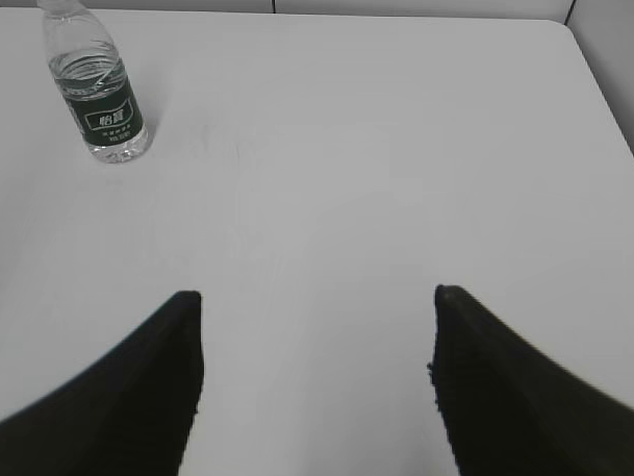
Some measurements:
What's the distance to the bottle @ <100, 97> from the camera position? Roughly is fine. Tell me briefly.
Its depth is about 43 cm.
For my depth test, please say which of pixel <391, 26> and pixel <615, 300> is the farther object. Tell me briefly.
Pixel <391, 26>.
Tell me how far into the scene pixel <535, 391> sits, measured from the camera. Roughly is fine. Tell me briefly.
Estimated at 8 cm.
Does the gap between the lens and pixel <451, 202> exceed 20 cm?
yes
If you measured straight from the bottle @ <100, 97> to pixel <535, 391> with a ruler, what would you get? Roughly is fine. Tell me briefly.
I get 44 cm.
How far into the scene is pixel <630, 218>, counting from the camera? Roughly is fine. Tell me briefly.
Close to 45 cm.
How far into the scene is pixel <125, 265>, counting from the camera? Roughly is fine. Tell me briefly.
About 43 cm.
How much distance separates the camera from pixel <306, 182>? Roughly is fine. Tell me briefly.
Looks like 48 cm.
